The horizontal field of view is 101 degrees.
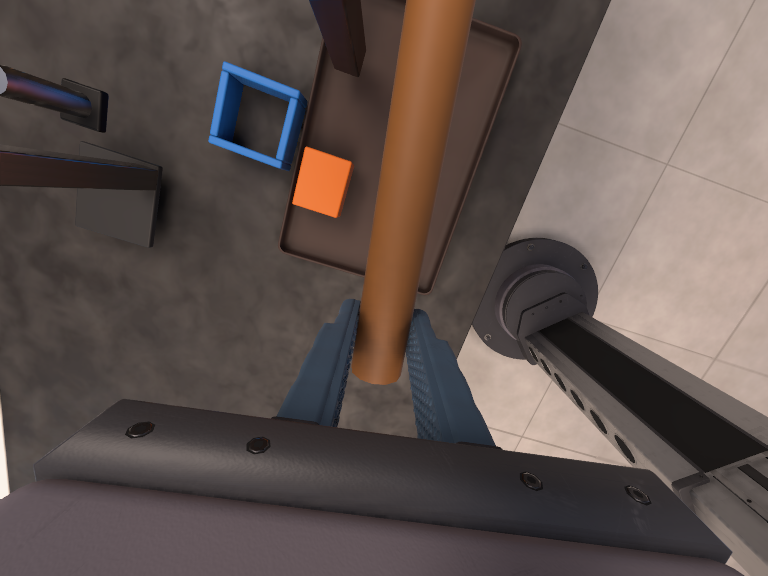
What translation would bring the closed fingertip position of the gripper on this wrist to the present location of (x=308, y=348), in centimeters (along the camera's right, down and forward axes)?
(-10.0, 5.9, 21.2)

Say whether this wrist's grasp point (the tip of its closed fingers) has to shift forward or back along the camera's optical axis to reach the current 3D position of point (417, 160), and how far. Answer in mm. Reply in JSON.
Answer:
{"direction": "back", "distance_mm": 56}

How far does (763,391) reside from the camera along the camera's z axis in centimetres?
135.0

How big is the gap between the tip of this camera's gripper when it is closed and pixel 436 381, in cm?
8.9

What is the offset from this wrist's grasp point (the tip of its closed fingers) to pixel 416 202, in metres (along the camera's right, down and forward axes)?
(0.017, -0.064, -0.050)

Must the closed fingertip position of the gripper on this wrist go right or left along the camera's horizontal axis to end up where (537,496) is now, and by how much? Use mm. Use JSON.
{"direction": "right", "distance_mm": 32}

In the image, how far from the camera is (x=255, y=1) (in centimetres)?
31.4

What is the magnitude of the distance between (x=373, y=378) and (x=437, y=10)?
7.10 inches

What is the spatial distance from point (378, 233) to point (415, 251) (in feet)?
0.071

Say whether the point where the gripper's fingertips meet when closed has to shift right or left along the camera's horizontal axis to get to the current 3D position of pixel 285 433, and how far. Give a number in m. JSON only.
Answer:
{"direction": "left", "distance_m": 0.021}

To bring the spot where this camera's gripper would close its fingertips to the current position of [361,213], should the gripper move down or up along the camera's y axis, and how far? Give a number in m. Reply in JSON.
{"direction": "up", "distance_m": 0.109}

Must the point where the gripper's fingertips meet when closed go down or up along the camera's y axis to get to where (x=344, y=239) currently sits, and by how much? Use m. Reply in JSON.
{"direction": "up", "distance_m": 0.080}

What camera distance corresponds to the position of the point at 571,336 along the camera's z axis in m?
0.993

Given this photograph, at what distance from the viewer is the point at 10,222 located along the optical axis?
373 mm

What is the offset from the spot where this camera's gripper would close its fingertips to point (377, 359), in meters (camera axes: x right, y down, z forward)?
(-0.003, 0.019, -0.028)

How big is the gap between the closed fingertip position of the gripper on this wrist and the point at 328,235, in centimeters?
19.9

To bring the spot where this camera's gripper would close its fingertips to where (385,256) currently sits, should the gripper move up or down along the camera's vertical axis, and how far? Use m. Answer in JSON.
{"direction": "up", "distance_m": 0.038}

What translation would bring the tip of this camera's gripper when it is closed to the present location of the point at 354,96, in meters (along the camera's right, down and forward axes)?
(-0.031, -0.226, 0.128)

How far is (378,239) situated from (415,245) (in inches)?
0.78

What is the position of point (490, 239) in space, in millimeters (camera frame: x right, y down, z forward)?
(129, -59, 380)
